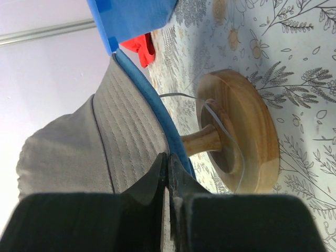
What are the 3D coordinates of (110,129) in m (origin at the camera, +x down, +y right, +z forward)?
(0.001, -0.053, 0.183)

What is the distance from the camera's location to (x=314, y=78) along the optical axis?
12.9 cm

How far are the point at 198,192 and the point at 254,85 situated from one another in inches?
5.78

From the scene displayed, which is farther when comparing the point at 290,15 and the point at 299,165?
the point at 299,165

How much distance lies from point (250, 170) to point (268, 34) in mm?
121

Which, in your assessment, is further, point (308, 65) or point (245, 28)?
point (245, 28)

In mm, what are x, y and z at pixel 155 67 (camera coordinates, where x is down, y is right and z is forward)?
(-200, -46, 673)

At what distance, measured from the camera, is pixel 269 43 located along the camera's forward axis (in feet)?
0.519

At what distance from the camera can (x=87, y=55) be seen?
0.887 meters

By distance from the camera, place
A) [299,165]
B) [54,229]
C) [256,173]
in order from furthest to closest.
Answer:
[256,173]
[299,165]
[54,229]

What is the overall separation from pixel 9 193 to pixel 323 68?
1.130 meters

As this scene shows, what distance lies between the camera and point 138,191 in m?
0.079

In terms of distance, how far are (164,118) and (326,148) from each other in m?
0.113

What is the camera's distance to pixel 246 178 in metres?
0.211

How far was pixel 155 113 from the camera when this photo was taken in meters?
0.163

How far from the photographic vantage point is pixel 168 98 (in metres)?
0.608

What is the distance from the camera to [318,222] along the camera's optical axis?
0.530ft
